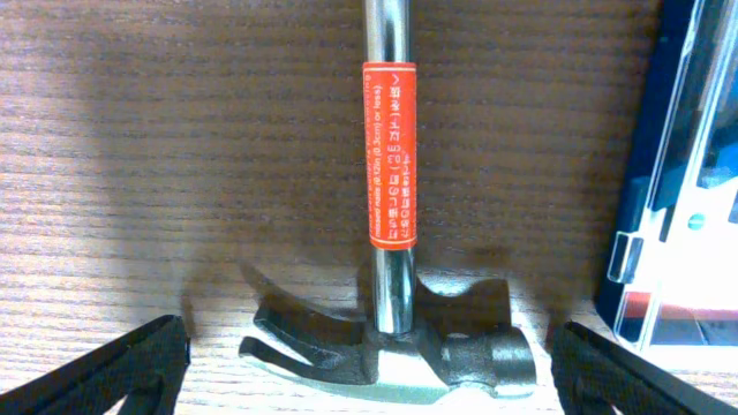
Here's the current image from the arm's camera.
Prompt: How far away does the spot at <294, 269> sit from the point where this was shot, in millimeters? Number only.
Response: 93

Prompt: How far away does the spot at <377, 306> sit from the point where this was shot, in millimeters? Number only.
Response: 81

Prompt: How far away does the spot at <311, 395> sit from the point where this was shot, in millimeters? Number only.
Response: 106

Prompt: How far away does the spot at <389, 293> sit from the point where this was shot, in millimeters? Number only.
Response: 79

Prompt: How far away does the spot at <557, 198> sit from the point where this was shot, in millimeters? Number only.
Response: 85

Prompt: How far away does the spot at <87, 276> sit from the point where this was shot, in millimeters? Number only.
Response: 95

